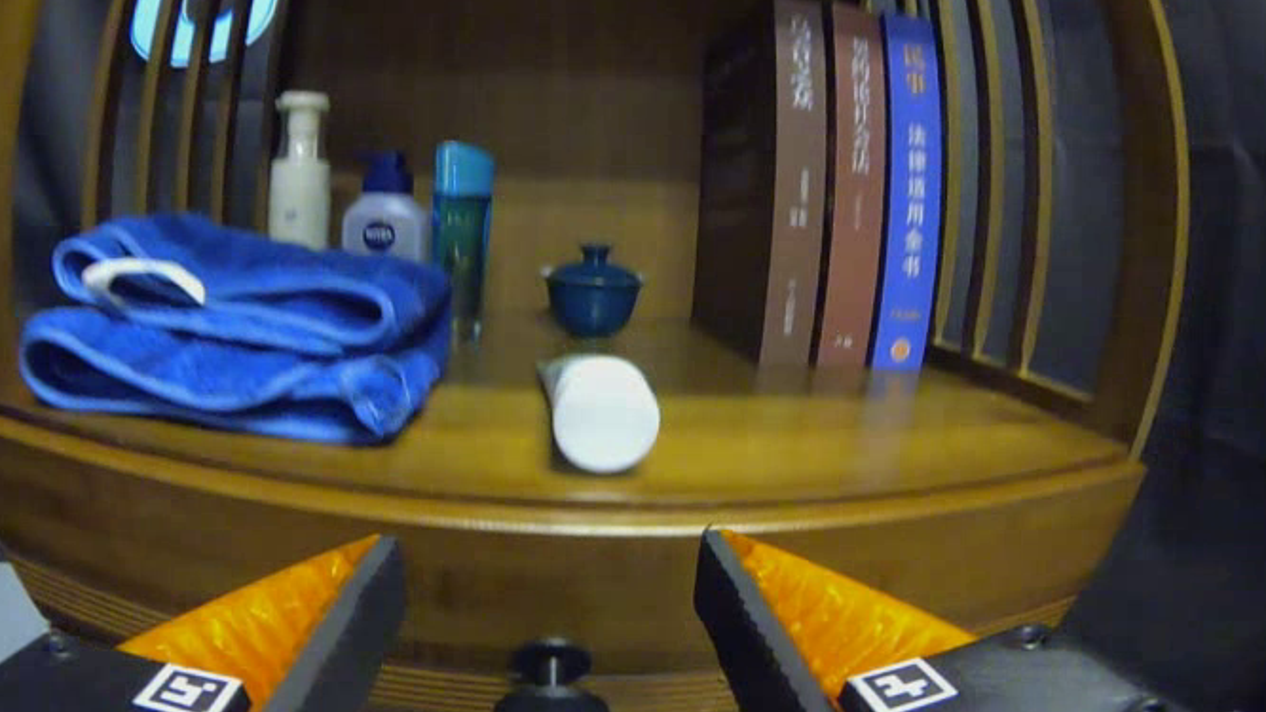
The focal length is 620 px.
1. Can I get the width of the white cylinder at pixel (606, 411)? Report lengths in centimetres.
3.8
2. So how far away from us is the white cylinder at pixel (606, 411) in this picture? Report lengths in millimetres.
218
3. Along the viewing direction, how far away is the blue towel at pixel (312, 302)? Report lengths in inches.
10.5
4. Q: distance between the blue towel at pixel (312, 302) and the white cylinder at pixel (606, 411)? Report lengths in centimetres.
14.4
